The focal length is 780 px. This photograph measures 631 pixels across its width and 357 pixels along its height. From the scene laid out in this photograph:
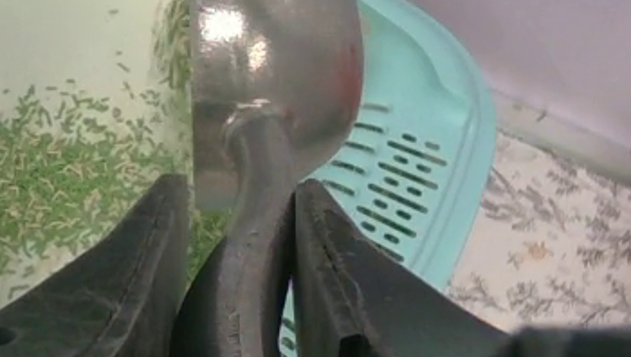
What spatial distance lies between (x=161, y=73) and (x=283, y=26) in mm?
368

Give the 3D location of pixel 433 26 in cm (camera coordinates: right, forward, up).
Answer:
(6.4, 43.3, 8.5)

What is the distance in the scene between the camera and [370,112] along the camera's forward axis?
42.0 cm

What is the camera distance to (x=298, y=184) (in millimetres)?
139

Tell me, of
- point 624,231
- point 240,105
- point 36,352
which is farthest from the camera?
point 624,231

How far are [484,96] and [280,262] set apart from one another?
0.326 metres

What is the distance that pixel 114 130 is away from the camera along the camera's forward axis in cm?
48.9

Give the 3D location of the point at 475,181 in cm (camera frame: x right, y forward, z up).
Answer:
(8.1, 41.5, 0.0)

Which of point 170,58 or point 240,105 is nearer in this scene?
point 240,105

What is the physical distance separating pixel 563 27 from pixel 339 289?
0.446 meters

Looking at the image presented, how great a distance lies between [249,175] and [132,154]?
358 mm

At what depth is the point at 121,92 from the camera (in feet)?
1.642

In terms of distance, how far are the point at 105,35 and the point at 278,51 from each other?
390 mm

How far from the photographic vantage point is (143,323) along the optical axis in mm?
87

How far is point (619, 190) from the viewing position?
0.547 metres

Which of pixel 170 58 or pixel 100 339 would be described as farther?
pixel 170 58

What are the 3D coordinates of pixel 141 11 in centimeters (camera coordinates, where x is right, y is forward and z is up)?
(-12.2, 52.9, 11.6)

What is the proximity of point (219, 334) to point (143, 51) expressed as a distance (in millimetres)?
433

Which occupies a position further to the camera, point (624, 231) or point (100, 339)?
point (624, 231)

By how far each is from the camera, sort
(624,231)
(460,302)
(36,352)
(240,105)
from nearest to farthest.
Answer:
(36,352) < (240,105) < (460,302) < (624,231)

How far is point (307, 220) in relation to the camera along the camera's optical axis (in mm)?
120

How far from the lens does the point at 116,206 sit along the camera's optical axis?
18.44 inches

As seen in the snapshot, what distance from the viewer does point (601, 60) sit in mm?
513
